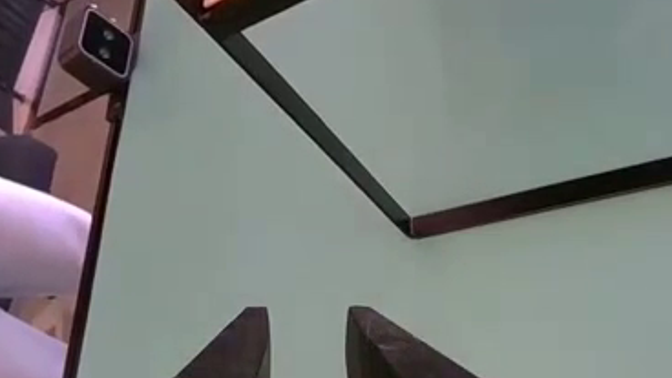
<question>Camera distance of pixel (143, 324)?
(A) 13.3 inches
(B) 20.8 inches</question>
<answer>(A) 13.3 inches</answer>
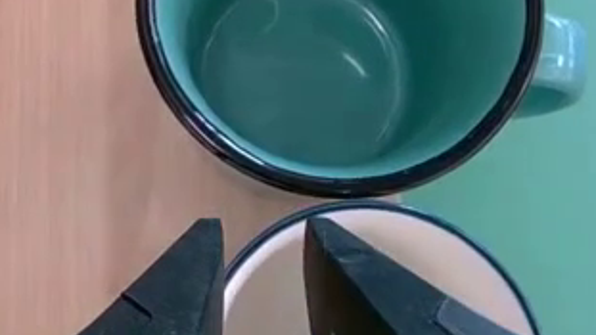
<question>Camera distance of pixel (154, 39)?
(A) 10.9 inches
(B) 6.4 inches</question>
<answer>(B) 6.4 inches</answer>
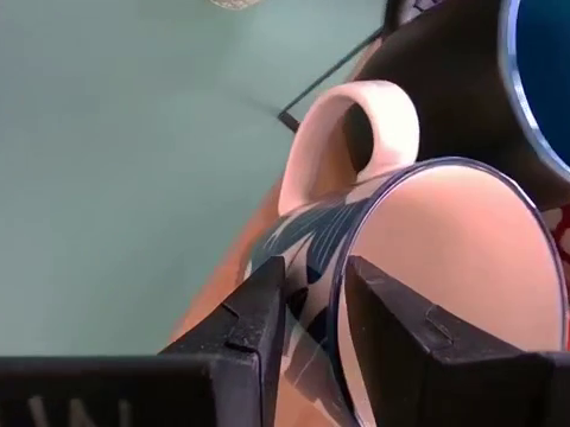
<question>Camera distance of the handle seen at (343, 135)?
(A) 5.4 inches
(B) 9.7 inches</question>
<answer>(A) 5.4 inches</answer>
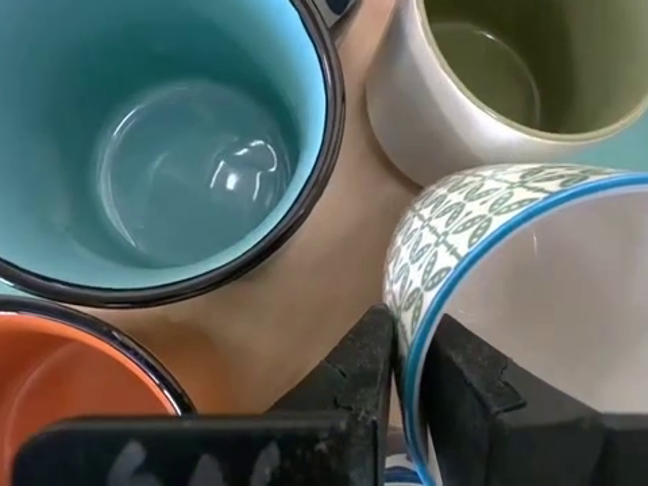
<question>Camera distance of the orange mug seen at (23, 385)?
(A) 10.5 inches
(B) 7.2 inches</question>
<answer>(B) 7.2 inches</answer>
